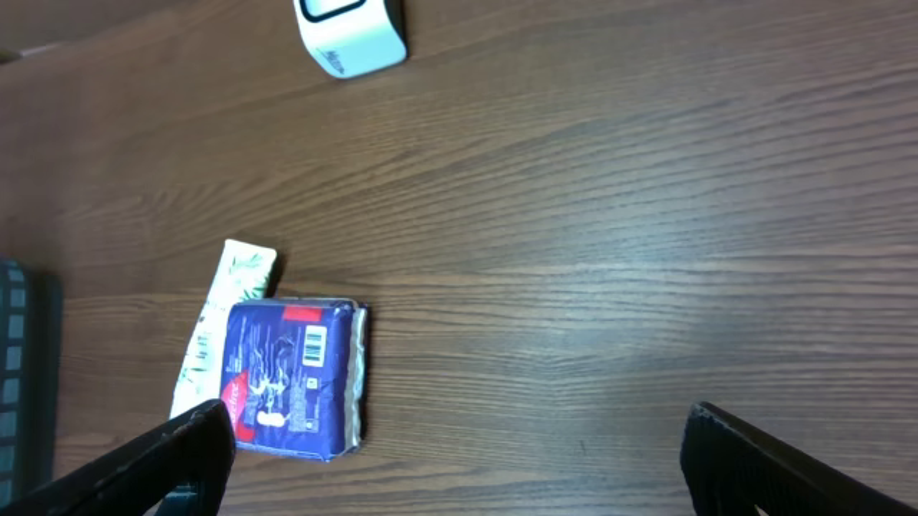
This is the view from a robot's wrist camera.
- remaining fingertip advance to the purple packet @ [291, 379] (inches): 10
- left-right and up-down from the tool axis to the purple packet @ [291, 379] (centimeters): left: 14, down: 19
